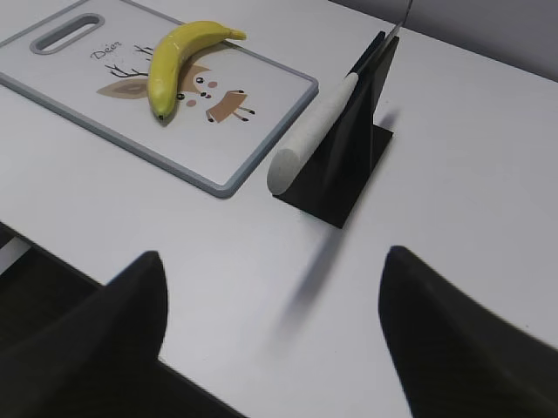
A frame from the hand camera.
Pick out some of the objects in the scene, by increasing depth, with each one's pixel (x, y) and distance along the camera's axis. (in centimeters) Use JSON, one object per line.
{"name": "white cylindrical roll", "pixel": [302, 142], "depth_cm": 28.1}
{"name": "black metal stand", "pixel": [328, 187], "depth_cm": 43.1}
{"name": "yellow banana", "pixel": [168, 57], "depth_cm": 50.3}
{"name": "white cutting board", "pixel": [237, 103], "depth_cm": 51.4}

